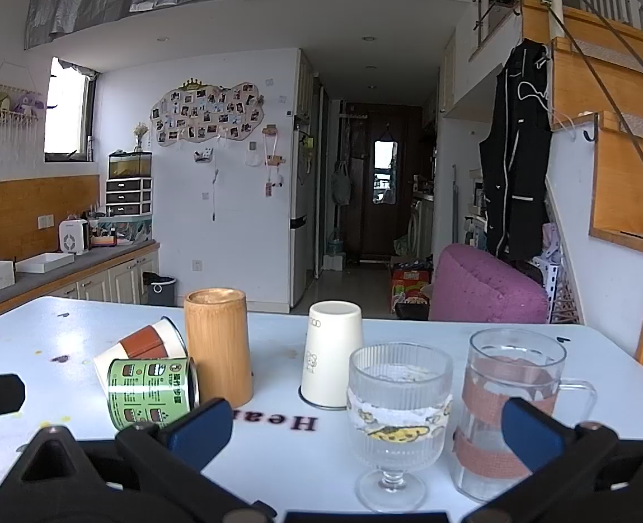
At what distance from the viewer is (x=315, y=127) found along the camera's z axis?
11.916 feet

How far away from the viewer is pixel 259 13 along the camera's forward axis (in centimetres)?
205.7

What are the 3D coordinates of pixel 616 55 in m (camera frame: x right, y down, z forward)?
(0.736, -0.564, 0.780)

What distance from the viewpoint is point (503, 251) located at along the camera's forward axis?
3.877 feet

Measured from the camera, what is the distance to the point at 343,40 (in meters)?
2.532

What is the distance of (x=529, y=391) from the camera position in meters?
0.245

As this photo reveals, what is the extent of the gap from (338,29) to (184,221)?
1749 millimetres

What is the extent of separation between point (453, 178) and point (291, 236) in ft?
3.970

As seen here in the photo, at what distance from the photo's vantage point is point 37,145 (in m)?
2.280

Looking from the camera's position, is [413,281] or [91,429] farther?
[413,281]

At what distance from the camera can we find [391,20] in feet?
6.965

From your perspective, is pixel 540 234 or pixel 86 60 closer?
pixel 540 234

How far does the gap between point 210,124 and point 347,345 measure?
284.8cm

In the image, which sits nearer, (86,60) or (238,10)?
(238,10)

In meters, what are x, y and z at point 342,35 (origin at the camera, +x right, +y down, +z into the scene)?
(0.100, -1.482, 2.442)

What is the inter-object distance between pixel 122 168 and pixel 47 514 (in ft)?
10.813

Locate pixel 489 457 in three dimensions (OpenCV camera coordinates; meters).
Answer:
(0.120, 0.142, 0.260)

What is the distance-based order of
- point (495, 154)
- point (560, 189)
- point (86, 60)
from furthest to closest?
point (86, 60), point (495, 154), point (560, 189)

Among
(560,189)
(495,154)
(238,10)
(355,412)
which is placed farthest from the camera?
(238,10)

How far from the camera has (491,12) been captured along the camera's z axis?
5.050 ft

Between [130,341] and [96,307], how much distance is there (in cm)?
40.2

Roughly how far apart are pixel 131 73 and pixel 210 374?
332.2cm

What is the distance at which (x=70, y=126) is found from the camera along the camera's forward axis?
2757 millimetres
